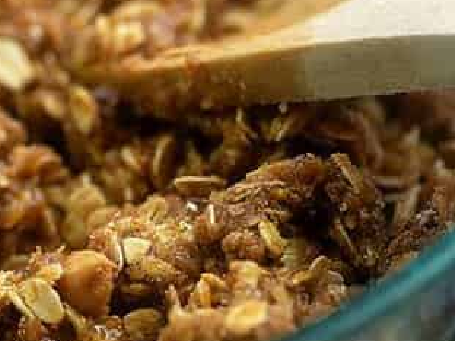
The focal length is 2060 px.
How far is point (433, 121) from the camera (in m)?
0.364
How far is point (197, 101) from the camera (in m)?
0.354
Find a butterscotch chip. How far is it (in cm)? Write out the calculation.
Location: (88, 281)
Edges: (83, 251), (92, 315)
Apparent span = √((92 - 83)² + (315 - 251)²) = 65 px
Actual span ≈ 1.0 cm
Distance from the camera = focal length · actual span / apparent span = 2060 · 1.0 / 65 = 31.7 cm
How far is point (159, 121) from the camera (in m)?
0.367
